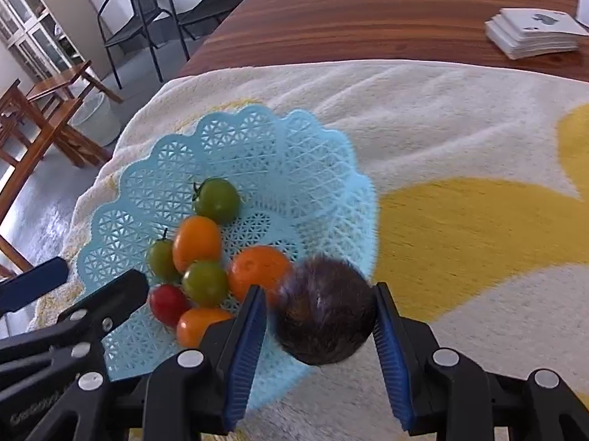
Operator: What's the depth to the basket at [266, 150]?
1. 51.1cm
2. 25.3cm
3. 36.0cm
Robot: 2
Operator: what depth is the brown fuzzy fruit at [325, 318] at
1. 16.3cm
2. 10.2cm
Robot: 2
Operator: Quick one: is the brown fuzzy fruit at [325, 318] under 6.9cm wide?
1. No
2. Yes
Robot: 2
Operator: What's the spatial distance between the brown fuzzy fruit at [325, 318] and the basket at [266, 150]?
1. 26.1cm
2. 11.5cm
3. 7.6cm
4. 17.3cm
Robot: 4
